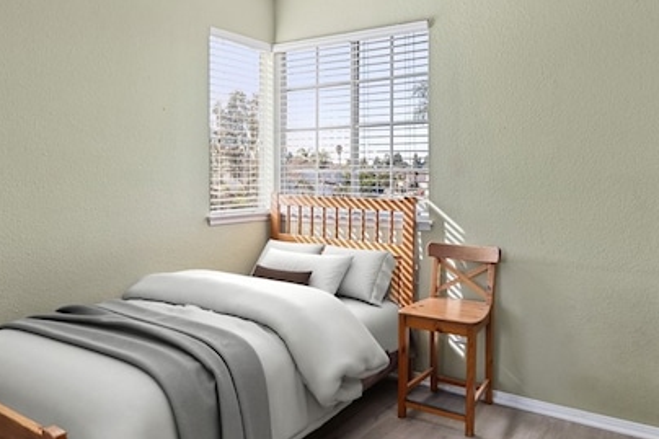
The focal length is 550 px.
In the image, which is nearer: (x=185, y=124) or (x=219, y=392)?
(x=219, y=392)

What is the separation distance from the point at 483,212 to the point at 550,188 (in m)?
0.42

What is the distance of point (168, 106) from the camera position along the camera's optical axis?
342 centimetres

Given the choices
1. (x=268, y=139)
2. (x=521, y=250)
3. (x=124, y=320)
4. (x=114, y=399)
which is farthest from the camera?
(x=268, y=139)

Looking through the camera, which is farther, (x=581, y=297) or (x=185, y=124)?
(x=185, y=124)

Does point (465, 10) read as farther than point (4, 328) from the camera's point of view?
Yes

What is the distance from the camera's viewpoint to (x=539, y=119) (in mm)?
2961

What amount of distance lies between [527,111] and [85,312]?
2500 millimetres

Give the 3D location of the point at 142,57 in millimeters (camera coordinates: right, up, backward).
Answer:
(-1078, 943, -3248)

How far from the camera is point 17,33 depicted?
8.87ft

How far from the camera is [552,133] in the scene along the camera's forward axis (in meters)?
2.92

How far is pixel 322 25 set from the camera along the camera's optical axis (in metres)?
3.82

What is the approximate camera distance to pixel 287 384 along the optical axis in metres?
2.44

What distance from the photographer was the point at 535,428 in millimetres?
2880

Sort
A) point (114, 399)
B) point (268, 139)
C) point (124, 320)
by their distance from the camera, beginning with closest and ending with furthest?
point (114, 399) < point (124, 320) < point (268, 139)

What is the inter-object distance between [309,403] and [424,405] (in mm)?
828

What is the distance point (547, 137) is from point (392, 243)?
1171 mm

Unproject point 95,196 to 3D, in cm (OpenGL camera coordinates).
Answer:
(-125, 13, -307)

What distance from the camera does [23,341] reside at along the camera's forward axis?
2.38m

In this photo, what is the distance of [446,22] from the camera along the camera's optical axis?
3259mm

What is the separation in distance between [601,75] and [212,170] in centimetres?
245

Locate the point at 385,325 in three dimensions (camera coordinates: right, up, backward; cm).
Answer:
(34, -62, -328)

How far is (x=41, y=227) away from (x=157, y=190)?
70cm
